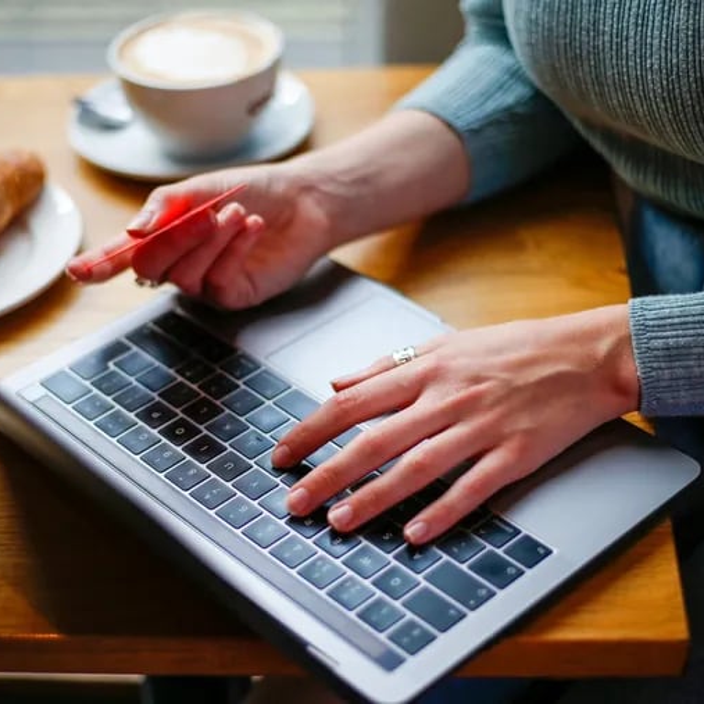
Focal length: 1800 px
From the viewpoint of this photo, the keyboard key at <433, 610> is 80.1 centimeters away.
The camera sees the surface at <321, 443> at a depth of 87.9 centimeters.
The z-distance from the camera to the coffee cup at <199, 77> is 111.7 centimeters.
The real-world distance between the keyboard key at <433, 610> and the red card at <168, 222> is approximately 28.2 centimeters.
